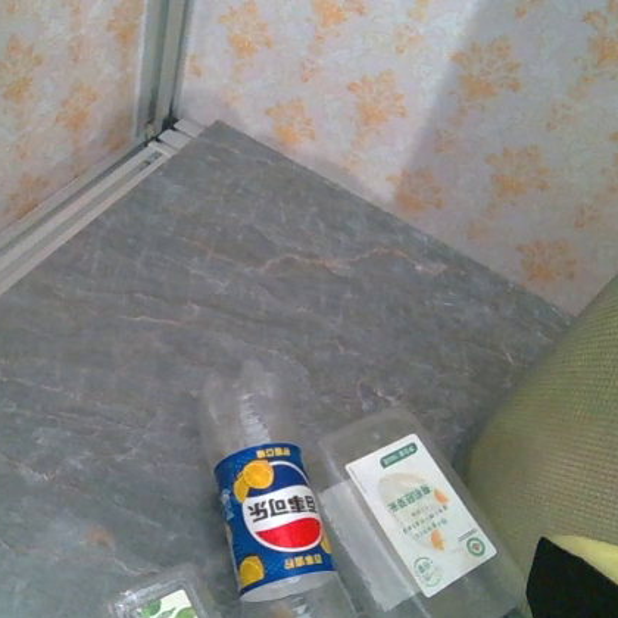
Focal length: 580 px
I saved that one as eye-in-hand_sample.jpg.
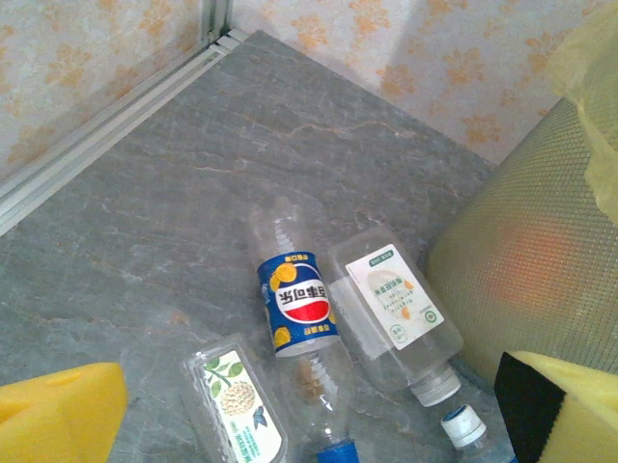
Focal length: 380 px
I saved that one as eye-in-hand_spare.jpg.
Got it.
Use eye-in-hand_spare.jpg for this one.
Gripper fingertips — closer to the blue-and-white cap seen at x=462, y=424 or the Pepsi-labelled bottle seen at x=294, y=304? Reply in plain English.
The Pepsi-labelled bottle is nearer.
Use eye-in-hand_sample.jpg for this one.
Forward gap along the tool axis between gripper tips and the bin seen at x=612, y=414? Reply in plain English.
Looks like 178 millimeters.
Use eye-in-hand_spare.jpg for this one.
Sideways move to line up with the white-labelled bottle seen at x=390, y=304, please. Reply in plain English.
Looks like 73 millimeters to the right.
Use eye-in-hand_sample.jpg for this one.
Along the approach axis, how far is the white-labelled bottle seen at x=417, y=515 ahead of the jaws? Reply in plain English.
205 millimeters.
